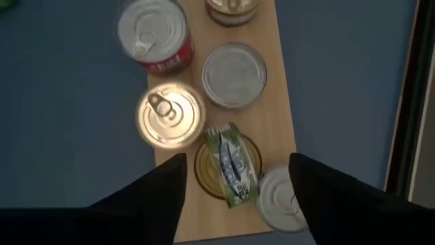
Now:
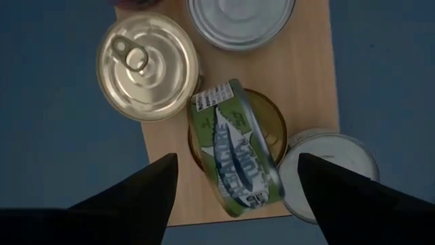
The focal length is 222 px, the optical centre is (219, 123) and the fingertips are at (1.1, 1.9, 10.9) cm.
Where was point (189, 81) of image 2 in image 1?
[200, 122]
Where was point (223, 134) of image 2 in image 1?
[225, 147]
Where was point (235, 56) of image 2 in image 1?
[228, 111]
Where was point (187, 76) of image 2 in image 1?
[198, 119]
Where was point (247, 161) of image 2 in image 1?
[238, 162]
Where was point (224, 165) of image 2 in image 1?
[225, 163]
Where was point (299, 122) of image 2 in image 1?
[270, 156]
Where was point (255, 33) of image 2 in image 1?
[242, 97]
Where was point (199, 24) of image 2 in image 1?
[207, 90]
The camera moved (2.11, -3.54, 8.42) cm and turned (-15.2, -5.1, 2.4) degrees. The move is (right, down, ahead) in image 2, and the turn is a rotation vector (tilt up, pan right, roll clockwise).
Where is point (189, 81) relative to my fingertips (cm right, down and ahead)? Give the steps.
Same point in image 1: (200, 122)
Lens distortion: small
Corrected for the turn = (200, 122) rotated by (15.2, 5.1, -2.4) degrees = (218, 62)
Parallax in x = 218 - 189 = 29 px
Pixels from centre = 218 - 219 = -1 px
Depth = (focal length * move right - pixels from centre * move ahead) / parallax = (222 * 2.11 - (-1) * 8.42) / 29 = (468.42 - (-8.42)) / 29 = 476.84 / 29 = 16.4 cm
Right of the camera = (x - centre x) * depth / focal length = (189 - 219) * 16.4 / 222 = -2.2 cm
Down from the camera = (y - centre y) * depth / focal length = (81 - 123) * 16.4 / 222 = -3.1 cm
Offset = (right, down, depth) - fingertips = (-2.2, -3.1, 16.4) - (1.1, 1.9, 10.9) = (-3.3, -5.0, 5.5) cm
Between the fingers? no
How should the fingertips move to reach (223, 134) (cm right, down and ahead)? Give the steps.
Same point in image 1: (225, 147)
Lens distortion: small
Corrected for the turn = (225, 147) rotated by (15.2, 5.1, -2.4) degrees = (245, 87)
Parallax in y = 87 - 134 = -47 px
Pixels from centre = 87 - 123 = -36 px
Depth = (focal length * move down - pixels from centre * move ahead) / parallax = (222 * (-3.54) - (-36) * 8.42) / (-47) = (-785.88 - (-303.12)) / (-47) = -482.76 / (-47) = 10.3 cm
Right of the camera = (x - centre x) * depth / focal length = (223 - 219) * 10.3 / 222 = 0.2 cm
Down from the camera = (y - centre y) * depth / focal length = (134 - 123) * 10.3 / 222 = 0.5 cm
Offset = (right, down, depth) - fingertips = (0.2, 0.5, 10.3) - (1.1, 1.9, 10.9) = (-0.9, -1.4, -0.6) cm
Between the fingers? maybe
